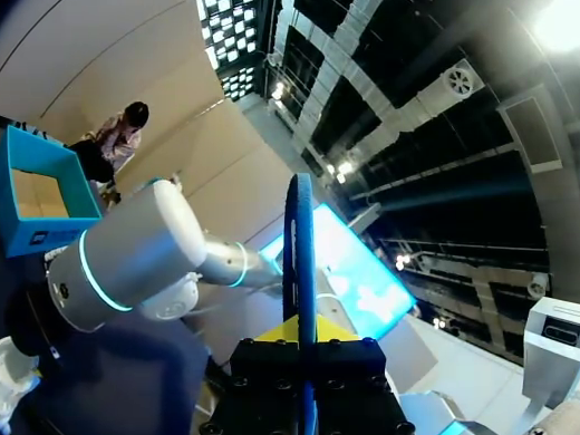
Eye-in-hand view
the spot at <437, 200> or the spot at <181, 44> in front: The spot at <181, 44>.
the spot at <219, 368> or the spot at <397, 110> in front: The spot at <219, 368>.
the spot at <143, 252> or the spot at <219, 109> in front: The spot at <143, 252>.
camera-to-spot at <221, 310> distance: 6.6 feet.
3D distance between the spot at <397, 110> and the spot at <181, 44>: 15.7 feet.
